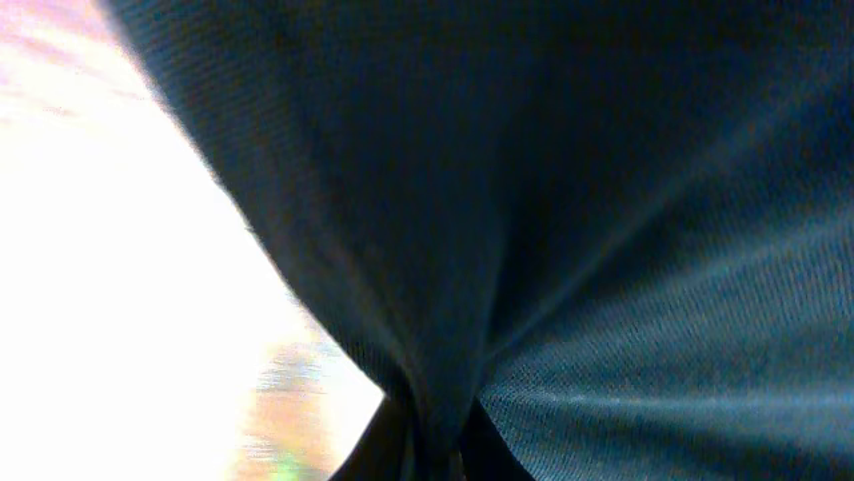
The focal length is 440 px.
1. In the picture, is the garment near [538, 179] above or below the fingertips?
above
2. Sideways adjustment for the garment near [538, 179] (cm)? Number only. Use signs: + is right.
1.8
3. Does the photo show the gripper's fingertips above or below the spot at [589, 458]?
above
